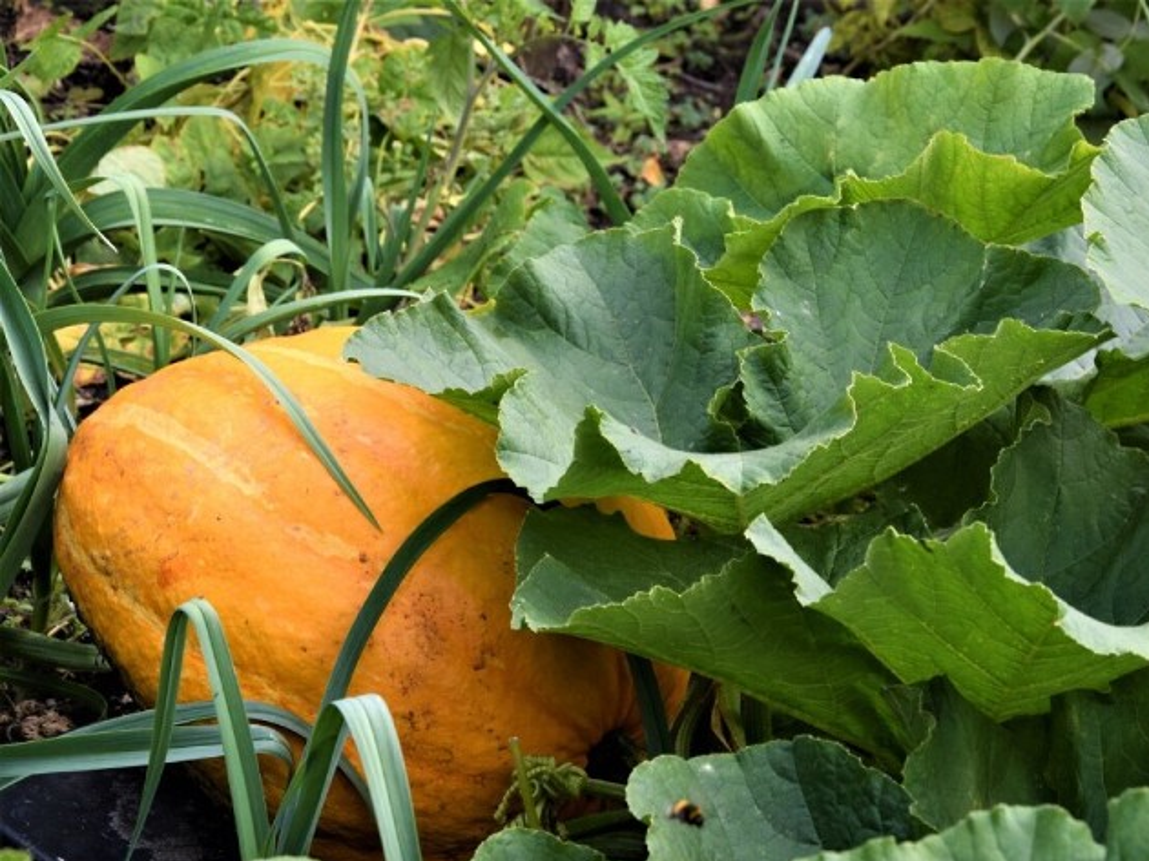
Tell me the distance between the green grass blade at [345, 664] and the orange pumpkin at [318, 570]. Looks like 0.06 m.
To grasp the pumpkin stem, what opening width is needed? Roughly 0.04 m.
